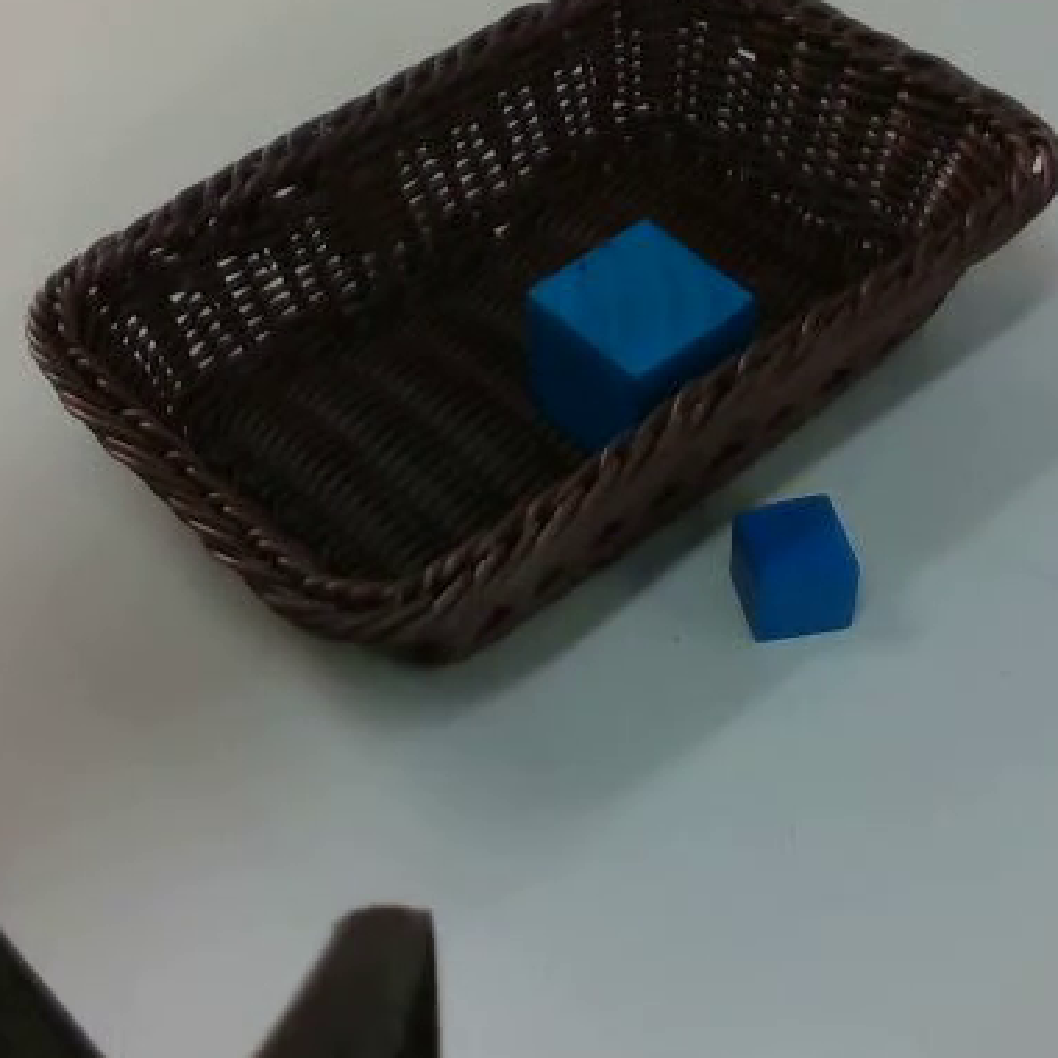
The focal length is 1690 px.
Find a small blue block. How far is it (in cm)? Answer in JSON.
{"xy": [797, 572], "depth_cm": 48.2}
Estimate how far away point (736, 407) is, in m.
0.482
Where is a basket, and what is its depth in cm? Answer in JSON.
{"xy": [290, 346], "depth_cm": 57.8}
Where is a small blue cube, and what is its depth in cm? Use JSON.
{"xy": [636, 318], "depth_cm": 50.0}
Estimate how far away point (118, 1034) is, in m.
0.432
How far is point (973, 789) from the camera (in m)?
0.460
